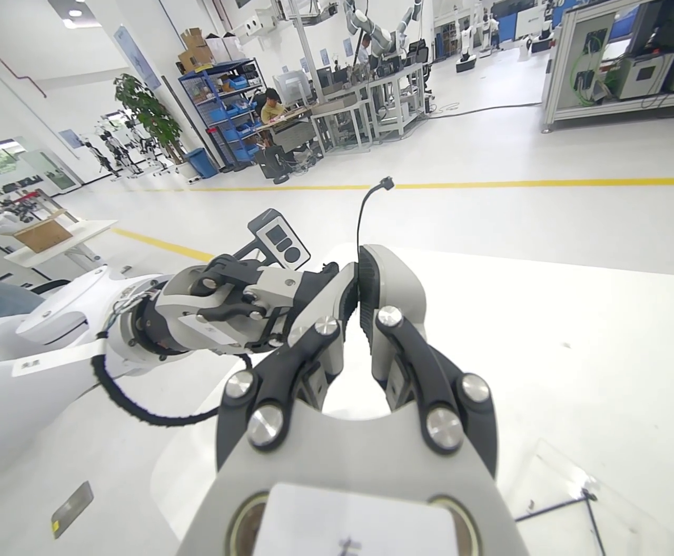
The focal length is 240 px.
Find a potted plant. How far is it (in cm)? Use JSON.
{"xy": [132, 93], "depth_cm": 402.3}
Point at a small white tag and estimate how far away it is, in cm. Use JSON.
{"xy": [305, 520], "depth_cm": 4.3}
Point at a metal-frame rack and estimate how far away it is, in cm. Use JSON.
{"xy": [221, 91], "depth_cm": 422.3}
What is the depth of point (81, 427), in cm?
123.3
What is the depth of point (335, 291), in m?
0.10
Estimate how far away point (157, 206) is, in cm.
422.8
